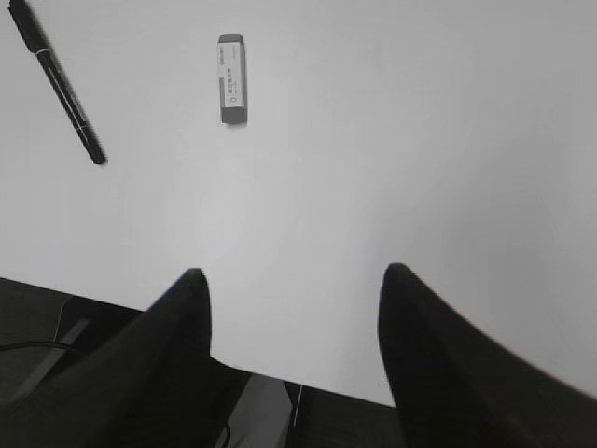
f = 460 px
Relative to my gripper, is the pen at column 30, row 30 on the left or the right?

left

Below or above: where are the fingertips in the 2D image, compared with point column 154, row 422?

above

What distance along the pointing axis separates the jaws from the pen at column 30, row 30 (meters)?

0.246 m

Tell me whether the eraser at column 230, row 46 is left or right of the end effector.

left

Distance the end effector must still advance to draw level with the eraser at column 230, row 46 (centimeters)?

22.4 cm

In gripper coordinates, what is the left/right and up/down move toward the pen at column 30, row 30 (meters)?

left 0.179 m, then up 0.052 m

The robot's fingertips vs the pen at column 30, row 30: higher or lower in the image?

lower

